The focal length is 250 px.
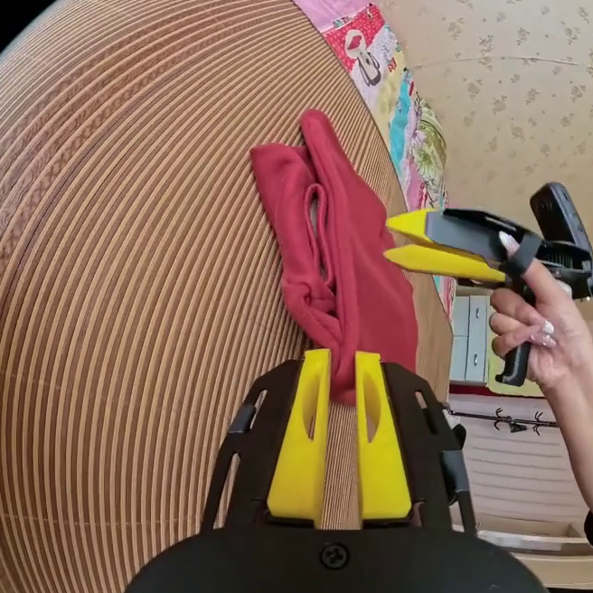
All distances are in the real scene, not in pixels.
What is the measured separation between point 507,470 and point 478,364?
4.314ft

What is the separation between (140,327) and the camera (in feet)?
0.59

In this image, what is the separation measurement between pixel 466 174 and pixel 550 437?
9.207 feet

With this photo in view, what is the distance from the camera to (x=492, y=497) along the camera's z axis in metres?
1.62

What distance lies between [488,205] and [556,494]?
10.229 feet

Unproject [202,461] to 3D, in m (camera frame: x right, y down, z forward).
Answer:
(-0.094, 0.143, 0.196)

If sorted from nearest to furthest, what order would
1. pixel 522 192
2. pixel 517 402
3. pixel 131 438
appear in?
pixel 131 438
pixel 522 192
pixel 517 402

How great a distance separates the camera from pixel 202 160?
227mm

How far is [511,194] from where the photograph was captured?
129.8 cm

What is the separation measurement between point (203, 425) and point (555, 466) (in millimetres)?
3448

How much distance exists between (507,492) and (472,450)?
2.275ft

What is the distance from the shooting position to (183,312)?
0.687 feet

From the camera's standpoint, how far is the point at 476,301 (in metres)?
2.38

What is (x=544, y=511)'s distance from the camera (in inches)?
45.70

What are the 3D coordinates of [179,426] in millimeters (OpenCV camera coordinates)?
(-105, 102, 190)

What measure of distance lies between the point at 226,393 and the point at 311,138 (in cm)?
31.7

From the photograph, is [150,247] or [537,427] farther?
[537,427]

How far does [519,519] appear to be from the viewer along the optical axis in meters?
1.30

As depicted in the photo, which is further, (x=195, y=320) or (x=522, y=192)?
(x=522, y=192)

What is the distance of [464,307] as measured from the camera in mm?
2428

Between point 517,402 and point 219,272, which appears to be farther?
point 517,402

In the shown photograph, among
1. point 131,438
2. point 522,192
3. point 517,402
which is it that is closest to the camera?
point 131,438

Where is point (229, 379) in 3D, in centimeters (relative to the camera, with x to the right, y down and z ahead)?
(-6.7, 7.6, 23.4)
